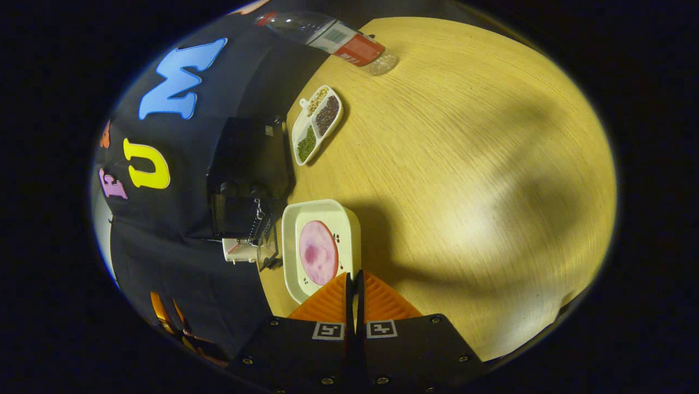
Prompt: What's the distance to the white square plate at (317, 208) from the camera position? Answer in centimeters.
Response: Roughly 18.9 cm.

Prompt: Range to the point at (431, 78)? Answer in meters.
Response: Roughly 0.136 m.

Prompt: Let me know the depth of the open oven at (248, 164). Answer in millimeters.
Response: Roughly 309 mm.

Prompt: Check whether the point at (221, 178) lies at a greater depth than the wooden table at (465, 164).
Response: Yes.

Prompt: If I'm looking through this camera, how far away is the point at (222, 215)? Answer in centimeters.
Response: Roughly 37.7 cm.

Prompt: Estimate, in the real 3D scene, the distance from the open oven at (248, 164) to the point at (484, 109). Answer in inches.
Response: Roughly 15.0 in.

